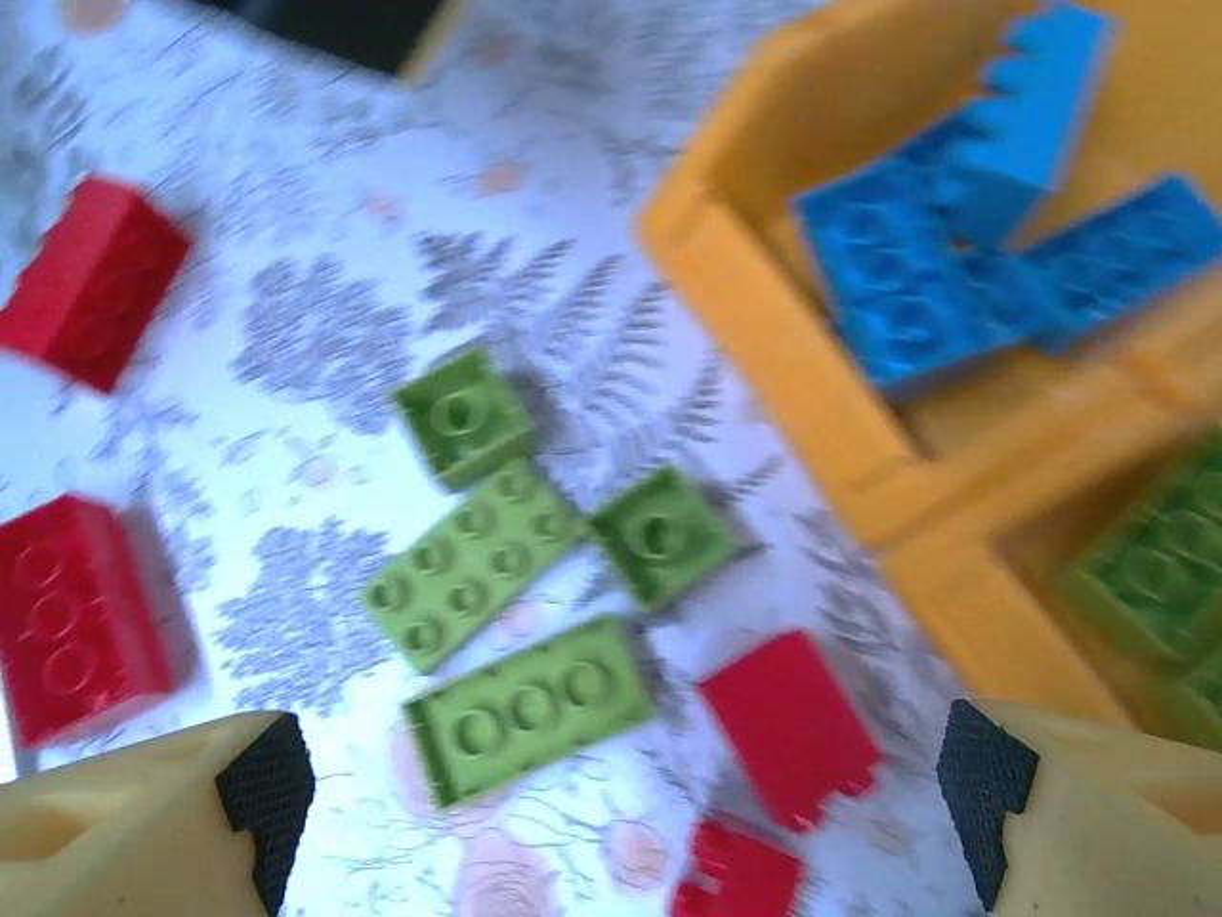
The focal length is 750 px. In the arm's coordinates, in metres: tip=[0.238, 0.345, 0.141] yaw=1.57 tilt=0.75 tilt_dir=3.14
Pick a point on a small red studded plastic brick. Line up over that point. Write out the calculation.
Small red studded plastic brick: pixel (804, 746)
Spot straight below the gripper: (622, 718)
Error right in the image ≈ 0.045 m
Error up in the image ≈ -0.007 m
Image right, in the arm's axes = (cos(yaw), sin(yaw)) = (cos(1.57), sin(1.57)) = (0.001, 1.000)
Image up, in the arm's axes = (-sin(yaw), cos(yaw)) = (-1.000, 0.001)
Move = error right × image right + error up × image up = 0.045 × (0.001, 1.000) + (-0.007) × (-1.000, 0.001) = (0.007, 0.045) m
New position = tip + move = (0.238, 0.345) + (0.007, 0.045) = (0.245, 0.390) m
Distance to move = √(0.007² + 0.045²) = 0.046 m
Lined up to begin with (within 0.02 m)? 0.046 ≥ 0.02, so no
